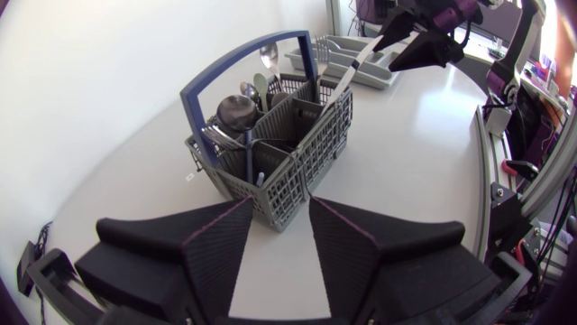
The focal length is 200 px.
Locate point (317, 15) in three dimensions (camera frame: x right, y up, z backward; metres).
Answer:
(0.252, 0.877, -1.148)

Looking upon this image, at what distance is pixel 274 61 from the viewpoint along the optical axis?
0.361 meters

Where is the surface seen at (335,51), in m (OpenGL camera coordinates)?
(0.214, 0.369, -0.704)

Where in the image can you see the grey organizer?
[361,63]

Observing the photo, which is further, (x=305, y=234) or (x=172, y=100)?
(x=172, y=100)

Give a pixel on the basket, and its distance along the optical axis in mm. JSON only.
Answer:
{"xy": [279, 135], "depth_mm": 303}

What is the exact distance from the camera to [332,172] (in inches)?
12.99

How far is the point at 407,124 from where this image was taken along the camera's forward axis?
38.1 cm

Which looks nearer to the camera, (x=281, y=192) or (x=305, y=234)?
(x=281, y=192)

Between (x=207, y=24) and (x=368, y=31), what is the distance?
1.108 meters

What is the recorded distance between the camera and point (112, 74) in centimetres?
44.6

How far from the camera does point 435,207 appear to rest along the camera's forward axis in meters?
0.241

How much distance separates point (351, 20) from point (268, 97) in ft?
4.873

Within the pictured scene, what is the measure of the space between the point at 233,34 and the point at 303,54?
0.615 meters

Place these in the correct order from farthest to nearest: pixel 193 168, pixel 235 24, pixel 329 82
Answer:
pixel 235 24
pixel 193 168
pixel 329 82

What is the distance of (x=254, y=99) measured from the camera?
332 mm

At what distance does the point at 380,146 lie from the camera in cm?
35.1

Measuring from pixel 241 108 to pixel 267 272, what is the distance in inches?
8.10

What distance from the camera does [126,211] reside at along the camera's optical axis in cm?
33.3
